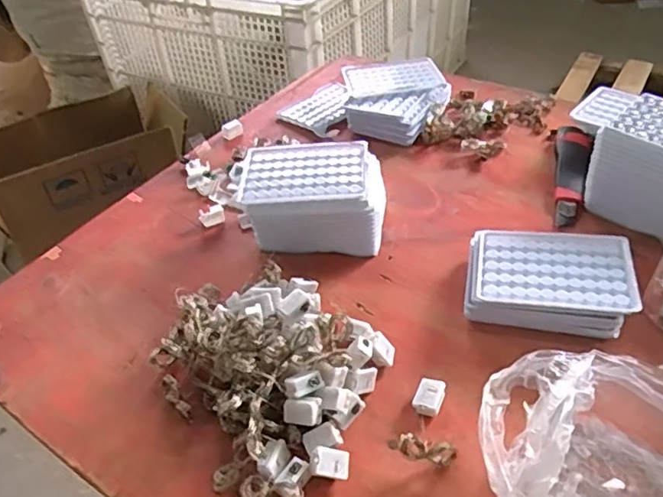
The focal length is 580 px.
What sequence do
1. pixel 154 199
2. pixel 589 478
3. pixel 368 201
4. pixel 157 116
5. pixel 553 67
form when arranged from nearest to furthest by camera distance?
1. pixel 589 478
2. pixel 368 201
3. pixel 154 199
4. pixel 157 116
5. pixel 553 67

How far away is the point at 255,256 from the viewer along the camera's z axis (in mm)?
629

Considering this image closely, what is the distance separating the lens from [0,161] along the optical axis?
4.349 ft

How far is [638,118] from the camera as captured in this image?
574 millimetres

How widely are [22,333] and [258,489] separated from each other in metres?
0.307

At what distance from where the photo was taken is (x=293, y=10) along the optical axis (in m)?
1.132

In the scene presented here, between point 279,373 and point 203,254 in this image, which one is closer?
point 279,373

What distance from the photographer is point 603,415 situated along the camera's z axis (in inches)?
17.86

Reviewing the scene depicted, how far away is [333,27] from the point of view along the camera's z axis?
4.026ft

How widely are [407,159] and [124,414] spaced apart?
1.436ft

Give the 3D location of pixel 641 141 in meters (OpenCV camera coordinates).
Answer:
(0.297, -0.102, 0.554)

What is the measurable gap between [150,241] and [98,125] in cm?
94.7

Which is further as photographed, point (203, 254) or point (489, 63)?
point (489, 63)

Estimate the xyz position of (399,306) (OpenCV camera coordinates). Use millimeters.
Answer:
(64, 55, 546)

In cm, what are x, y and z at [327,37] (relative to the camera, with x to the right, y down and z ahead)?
(-0.8, -44.1, 121.7)

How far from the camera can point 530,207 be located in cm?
63.9

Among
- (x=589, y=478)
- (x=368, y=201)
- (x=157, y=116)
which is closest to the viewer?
(x=589, y=478)

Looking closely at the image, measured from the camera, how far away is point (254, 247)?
638mm

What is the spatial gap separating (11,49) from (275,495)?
7.187ft

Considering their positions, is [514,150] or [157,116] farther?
[157,116]

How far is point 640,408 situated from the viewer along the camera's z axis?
0.447 m

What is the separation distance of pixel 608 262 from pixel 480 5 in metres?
2.073

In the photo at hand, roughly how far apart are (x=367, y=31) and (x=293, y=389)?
110.9 centimetres
